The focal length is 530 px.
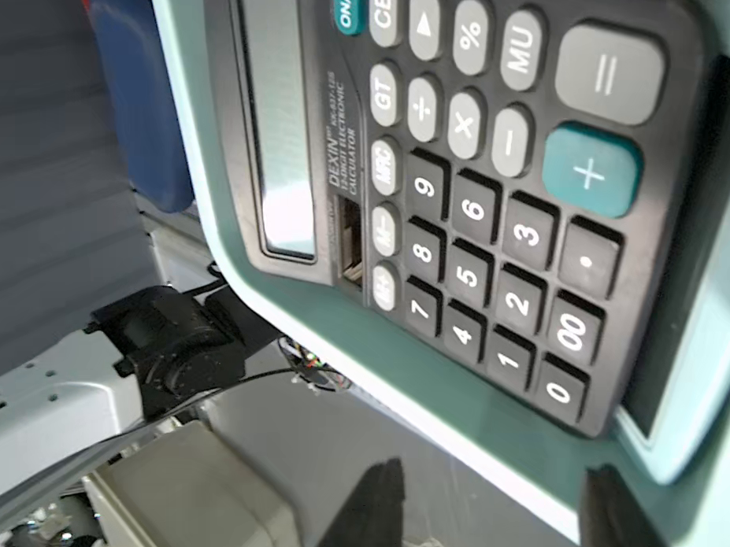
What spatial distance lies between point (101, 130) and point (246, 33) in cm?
57.8

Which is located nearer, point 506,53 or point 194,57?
point 506,53

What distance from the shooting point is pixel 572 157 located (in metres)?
0.12

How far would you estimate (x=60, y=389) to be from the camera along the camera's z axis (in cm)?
41.4

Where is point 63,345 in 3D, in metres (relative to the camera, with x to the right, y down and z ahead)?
(-0.199, 0.041, 0.442)

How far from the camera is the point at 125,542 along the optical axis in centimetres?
80.0

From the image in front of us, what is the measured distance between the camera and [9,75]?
0.63 m

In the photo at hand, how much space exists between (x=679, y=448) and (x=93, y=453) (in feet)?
1.34

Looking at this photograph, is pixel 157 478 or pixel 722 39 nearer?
pixel 722 39

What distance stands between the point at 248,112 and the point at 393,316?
3.31 inches

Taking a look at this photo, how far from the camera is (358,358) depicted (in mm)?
197

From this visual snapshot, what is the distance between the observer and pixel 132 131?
55.1 cm

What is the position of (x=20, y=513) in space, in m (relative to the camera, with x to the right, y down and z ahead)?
(-0.202, 0.133, 0.417)

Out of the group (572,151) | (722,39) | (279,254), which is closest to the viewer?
(722,39)

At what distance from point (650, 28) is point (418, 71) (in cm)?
6.6

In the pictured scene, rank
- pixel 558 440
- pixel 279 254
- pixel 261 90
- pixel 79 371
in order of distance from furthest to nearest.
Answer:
1. pixel 79 371
2. pixel 279 254
3. pixel 261 90
4. pixel 558 440

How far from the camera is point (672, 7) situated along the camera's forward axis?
8.6cm

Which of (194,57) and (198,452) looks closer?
(194,57)

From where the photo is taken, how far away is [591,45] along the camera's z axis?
0.10m

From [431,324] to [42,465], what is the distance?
13.11 inches

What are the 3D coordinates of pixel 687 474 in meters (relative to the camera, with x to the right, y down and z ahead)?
(0.079, 0.047, 0.123)

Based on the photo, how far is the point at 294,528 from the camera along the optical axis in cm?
76.3

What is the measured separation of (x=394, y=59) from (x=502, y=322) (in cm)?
7.8
